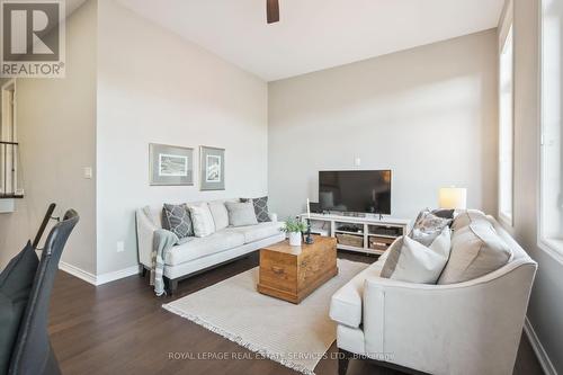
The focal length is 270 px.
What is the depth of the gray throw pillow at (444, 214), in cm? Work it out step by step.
Endpoints: (431, 211), (454, 212)
Physical size ~ 24.9 cm
Size in pixels = sqrt((454 - 431)**2 + (212 - 211)**2) = 23 px
Depth = focal length * physical size / size in pixels = 270 * 24.9 / 23 = 292.3 cm
